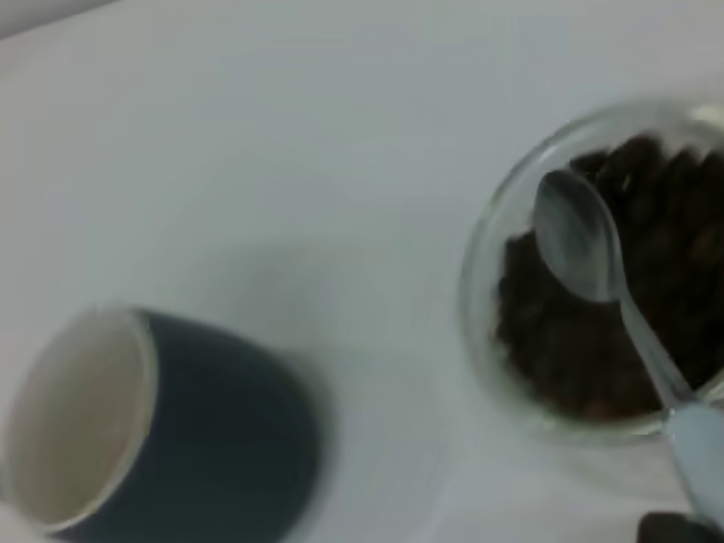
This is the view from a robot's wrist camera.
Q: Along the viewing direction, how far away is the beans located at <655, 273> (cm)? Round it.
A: Roughly 25cm.
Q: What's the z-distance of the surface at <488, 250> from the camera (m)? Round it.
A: Roughly 0.27m.
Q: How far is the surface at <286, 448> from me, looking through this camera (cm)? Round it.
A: Roughly 36cm.
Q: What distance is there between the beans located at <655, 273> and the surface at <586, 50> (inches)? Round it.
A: Roughly 6in.
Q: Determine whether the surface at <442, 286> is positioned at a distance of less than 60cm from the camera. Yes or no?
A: Yes.
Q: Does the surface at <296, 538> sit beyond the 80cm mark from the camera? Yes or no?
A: No.
